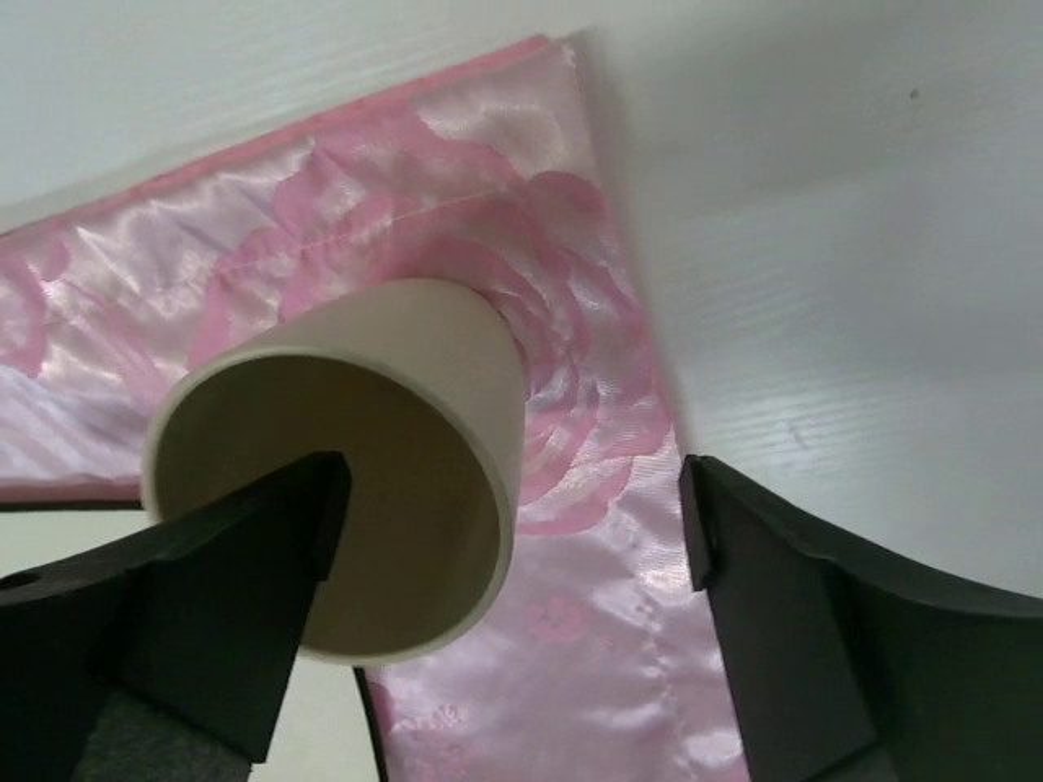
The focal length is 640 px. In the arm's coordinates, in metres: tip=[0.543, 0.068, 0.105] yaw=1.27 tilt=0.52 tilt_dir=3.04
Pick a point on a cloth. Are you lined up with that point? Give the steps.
Cloth: at (458, 178)
Going straight down, the gripper lands at: (518, 445)
Offset right in the image ≈ -0.026 m
Offset up in the image ≈ 0.061 m
Image right, in the arm's axes = (cos(yaw), sin(yaw)) = (cos(1.27), sin(1.27)) = (0.296, 0.955)
Image up, in the arm's axes = (-sin(yaw), cos(yaw)) = (-0.955, 0.296)
Move = offset right × image right + offset up × image up = -0.026 × (0.296, 0.955) + 0.061 × (-0.955, 0.296) = (-0.066, -0.007) m
New position = tip + move = (0.543, 0.068) + (-0.066, -0.007) = (0.477, 0.061) m
Distance to move = √((-0.066)² + (-0.007)²) = 0.066 m
Lined up (within 0.02 m)? 0.066 ≥ 0.02, so no
